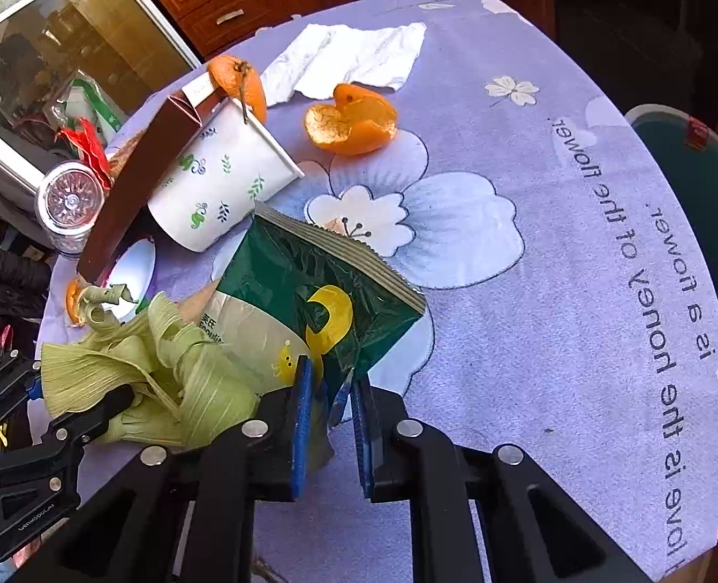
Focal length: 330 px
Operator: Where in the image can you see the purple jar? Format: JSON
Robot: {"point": null}
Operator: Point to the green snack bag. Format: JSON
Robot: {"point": [314, 304]}
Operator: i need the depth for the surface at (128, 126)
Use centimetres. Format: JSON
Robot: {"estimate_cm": 37.8}
